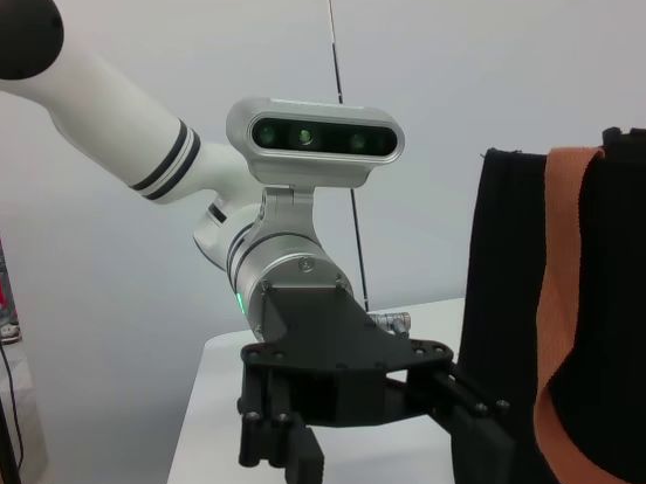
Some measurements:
[request] Answer this for the image: pixel (218,440) closer to the camera than pixel (344,216)? Write 1 for yes and 0 for no.
[reply] 1
[request] Let me know the depth of pixel (128,382). Reply in plain English.
[reply] Measured from the camera, pixel (128,382) is 83.2 cm away.
[request] Distance of pixel (200,205) relative to pixel (344,216)? Reply in plain English.
[reply] The estimated distance from pixel (200,205) to pixel (344,216) is 16.3 cm.
[request] What depth does the camera see pixel (476,35) at? Reply in plain English.
[reply] Looking through the camera, pixel (476,35) is about 77.7 cm away.
[request] How far away does pixel (132,343) sit from the point where this was shot? Reply in plain English.
[reply] The camera's distance to pixel (132,343) comes out to 82.3 cm.
[request] I want to know how far pixel (476,35) is from pixel (132,343). Reply in plain English.
[reply] Straight-line distance, pixel (476,35) to pixel (132,343): 52.0 cm.
[request] What's the camera's distance to pixel (133,284)? Reply in plain English.
[reply] Measured from the camera, pixel (133,284) is 81.2 cm away.
